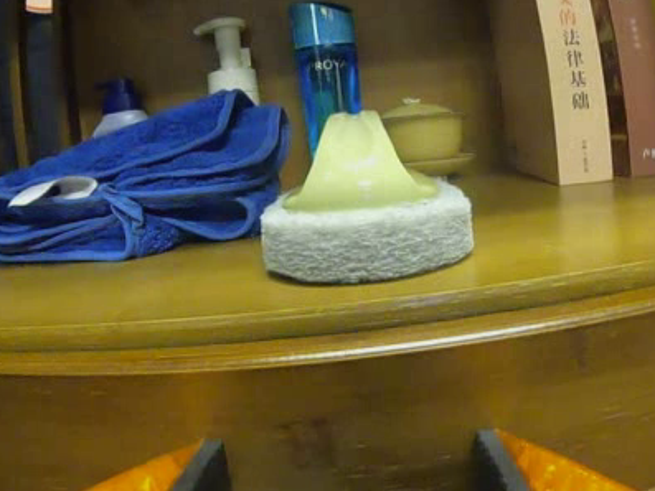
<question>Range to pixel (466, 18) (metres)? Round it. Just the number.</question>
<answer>0.47</answer>
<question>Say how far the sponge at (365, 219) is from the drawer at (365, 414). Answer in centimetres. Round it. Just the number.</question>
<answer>7</answer>
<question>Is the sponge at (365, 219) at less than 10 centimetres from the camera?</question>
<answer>No</answer>
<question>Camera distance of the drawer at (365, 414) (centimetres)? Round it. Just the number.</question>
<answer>15</answer>
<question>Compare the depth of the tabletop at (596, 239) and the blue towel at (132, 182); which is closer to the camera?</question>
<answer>tabletop</answer>
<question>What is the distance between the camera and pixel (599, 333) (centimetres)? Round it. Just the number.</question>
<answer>14</answer>
